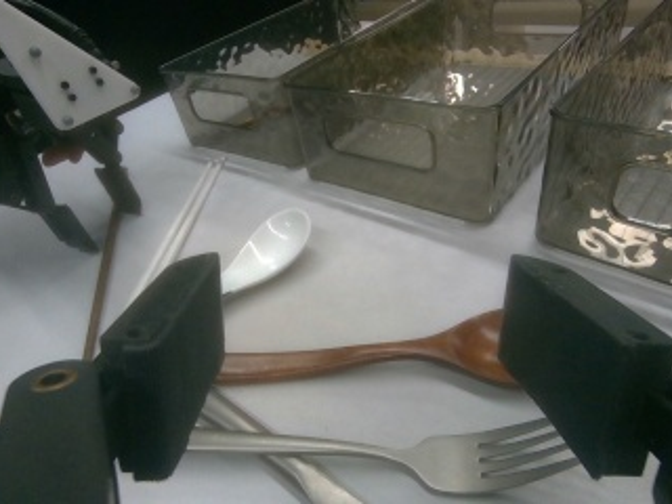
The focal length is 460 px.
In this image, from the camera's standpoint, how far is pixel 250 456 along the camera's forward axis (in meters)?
0.191

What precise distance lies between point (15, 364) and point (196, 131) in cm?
25.6

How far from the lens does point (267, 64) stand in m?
0.504

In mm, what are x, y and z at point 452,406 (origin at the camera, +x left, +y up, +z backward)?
(-49, -66, -195)

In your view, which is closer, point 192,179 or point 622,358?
point 622,358

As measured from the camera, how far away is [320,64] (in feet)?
1.159

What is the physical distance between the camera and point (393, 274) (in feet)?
0.865

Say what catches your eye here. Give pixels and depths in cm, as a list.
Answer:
- fork [423, 450]: 17.9 cm

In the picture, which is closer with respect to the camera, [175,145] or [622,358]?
[622,358]

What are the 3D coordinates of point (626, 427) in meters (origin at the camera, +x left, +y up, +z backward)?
(-0.045, -0.027, -0.072)

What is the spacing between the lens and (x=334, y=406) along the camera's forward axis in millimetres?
204

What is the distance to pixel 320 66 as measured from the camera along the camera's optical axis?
354 millimetres

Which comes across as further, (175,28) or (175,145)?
(175,28)

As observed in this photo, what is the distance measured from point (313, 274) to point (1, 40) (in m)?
0.211

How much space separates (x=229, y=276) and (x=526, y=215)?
0.606 ft

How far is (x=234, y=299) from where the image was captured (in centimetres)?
26.9

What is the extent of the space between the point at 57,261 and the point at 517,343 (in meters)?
0.340

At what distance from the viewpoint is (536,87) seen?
26.8 cm
